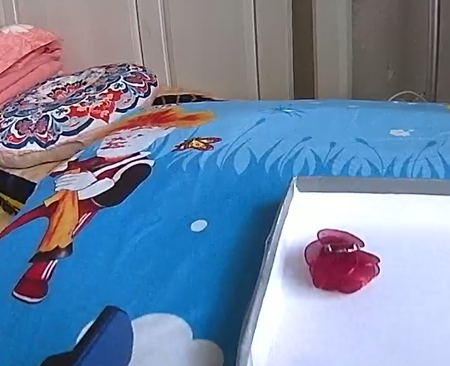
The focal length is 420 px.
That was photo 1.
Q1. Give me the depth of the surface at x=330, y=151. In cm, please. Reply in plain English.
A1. It's 39.4 centimetres away.

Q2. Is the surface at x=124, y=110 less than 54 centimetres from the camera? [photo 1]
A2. no

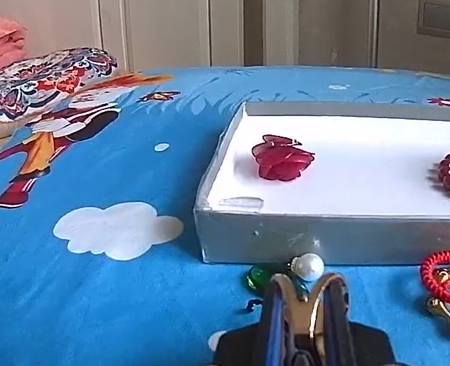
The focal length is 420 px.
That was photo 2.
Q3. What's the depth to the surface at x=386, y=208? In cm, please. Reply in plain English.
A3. I'd say 24.9 centimetres.

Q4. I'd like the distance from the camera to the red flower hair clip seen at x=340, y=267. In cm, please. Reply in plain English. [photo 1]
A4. Somewhere near 22.4 centimetres.

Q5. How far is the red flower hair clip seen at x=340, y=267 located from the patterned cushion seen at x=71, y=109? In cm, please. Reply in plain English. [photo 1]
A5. It comes to 58.9 centimetres.

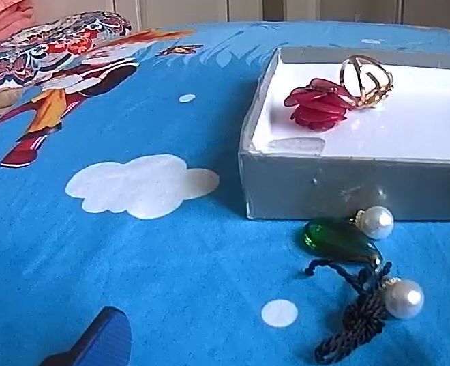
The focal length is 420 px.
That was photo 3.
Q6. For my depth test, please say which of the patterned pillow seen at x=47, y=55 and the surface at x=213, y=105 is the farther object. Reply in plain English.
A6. The more distant is the patterned pillow seen at x=47, y=55.

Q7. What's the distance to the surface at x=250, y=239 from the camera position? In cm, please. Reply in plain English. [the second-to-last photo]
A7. Depth: 20.8 centimetres.

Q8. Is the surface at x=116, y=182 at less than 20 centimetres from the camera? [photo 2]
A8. no

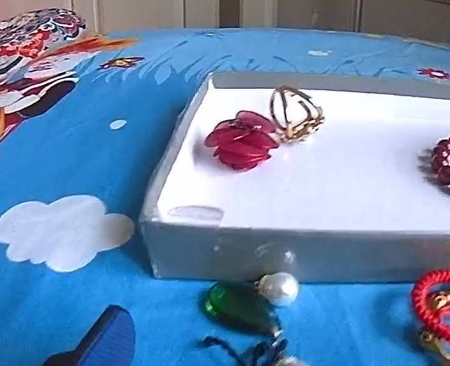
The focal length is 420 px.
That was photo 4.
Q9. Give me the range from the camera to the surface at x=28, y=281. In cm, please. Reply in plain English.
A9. The camera is 18.7 centimetres from the surface at x=28, y=281.

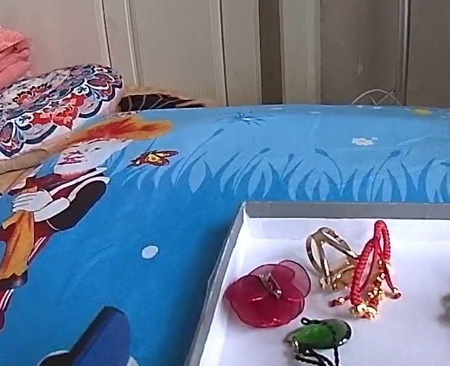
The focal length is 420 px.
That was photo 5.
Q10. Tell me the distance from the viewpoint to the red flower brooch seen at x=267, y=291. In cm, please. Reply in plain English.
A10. Its depth is about 22.3 centimetres.

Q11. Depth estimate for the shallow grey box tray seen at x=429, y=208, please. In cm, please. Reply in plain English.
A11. About 25.8 centimetres from the camera.

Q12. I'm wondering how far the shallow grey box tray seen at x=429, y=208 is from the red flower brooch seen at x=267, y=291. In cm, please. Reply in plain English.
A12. Roughly 12.7 centimetres.

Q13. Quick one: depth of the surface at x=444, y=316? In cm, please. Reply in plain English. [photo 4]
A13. The depth is 14.9 centimetres.

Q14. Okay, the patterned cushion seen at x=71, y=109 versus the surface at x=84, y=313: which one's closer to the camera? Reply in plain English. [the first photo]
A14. It looks like the surface at x=84, y=313 is nearer.

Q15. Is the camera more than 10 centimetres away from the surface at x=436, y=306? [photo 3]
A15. yes

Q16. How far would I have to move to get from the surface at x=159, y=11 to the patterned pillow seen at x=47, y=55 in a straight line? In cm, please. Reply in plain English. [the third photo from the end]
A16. About 39.6 centimetres, straight-line.

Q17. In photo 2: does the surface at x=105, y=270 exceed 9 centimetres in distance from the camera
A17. yes

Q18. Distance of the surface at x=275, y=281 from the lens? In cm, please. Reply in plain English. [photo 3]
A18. Roughly 15.5 centimetres.

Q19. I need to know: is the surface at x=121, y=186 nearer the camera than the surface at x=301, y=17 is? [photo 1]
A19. yes

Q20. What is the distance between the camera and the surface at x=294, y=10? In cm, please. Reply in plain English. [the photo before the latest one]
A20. About 84.3 centimetres.

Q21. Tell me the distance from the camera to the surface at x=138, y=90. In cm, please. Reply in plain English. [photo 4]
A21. It's 36.7 centimetres away.

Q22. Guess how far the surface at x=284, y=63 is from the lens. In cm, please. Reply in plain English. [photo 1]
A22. Its depth is about 86.4 centimetres.

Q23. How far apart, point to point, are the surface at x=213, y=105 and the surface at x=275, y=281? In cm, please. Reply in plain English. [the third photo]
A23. 18.1 centimetres or so.

